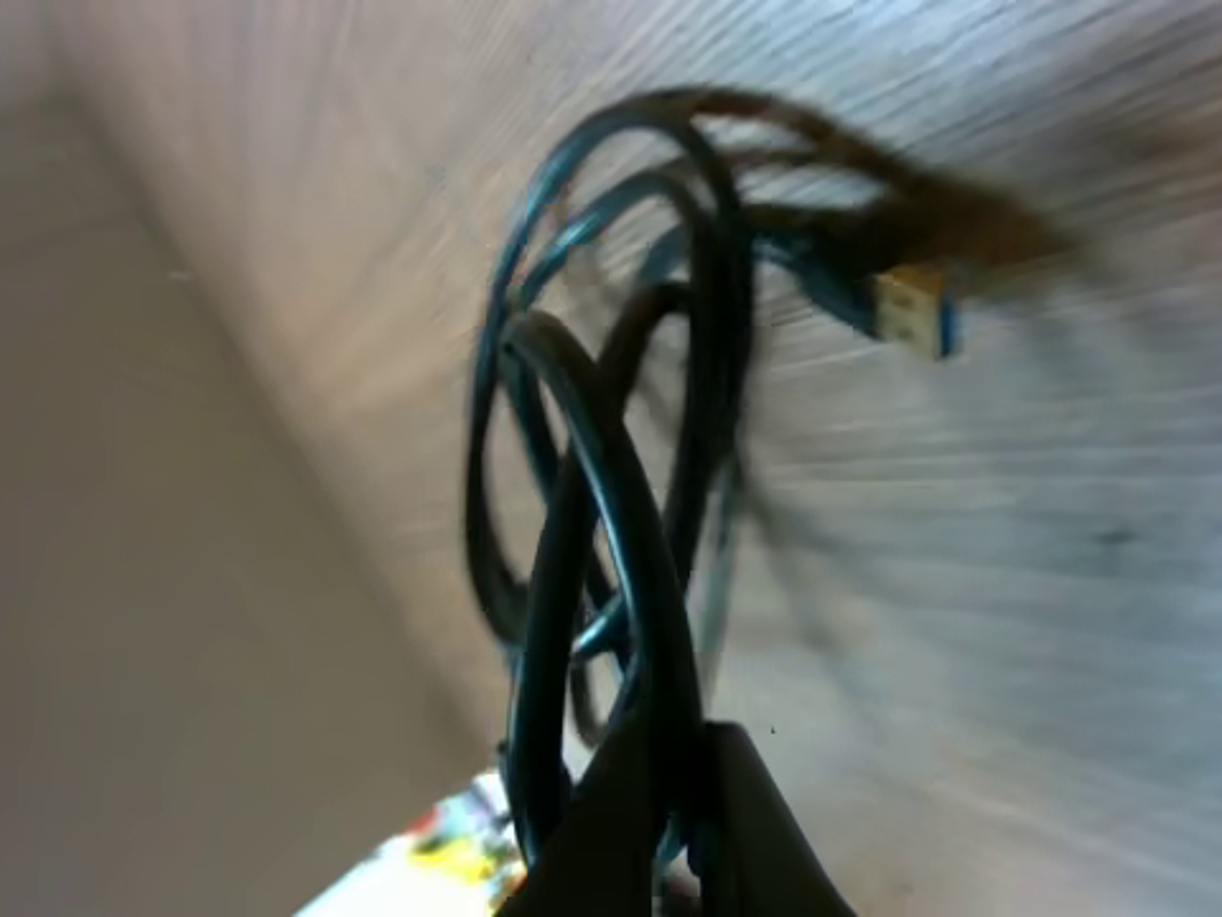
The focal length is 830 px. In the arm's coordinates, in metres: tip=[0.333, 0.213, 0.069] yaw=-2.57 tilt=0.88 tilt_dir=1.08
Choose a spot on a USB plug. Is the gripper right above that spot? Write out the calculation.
USB plug: pixel (910, 312)
Where the gripper would land: (1041, 430)
Gap right in the image ≈ -0.025 m
Gap up in the image ≈ 0.013 m
Image right, in the arm's axes = (cos(yaw), sin(yaw)) = (cos(-2.57), sin(-2.57)) = (-0.841, -0.541)
Image up, in the arm's axes = (-sin(yaw), cos(yaw)) = (0.541, -0.841)
Move = gap right × image right + gap up × image up = -0.025 × (-0.841, -0.541) + 0.013 × (0.541, -0.841) = (0.028, 0.003) m
Target = tip + move = (0.333, 0.213) + (0.028, 0.003) = (0.361, 0.216) m
Length of the move = √(0.028² + 0.003²) = 0.028 m
Lined up (within 0.02 m)? 0.028 ≥ 0.02, so no
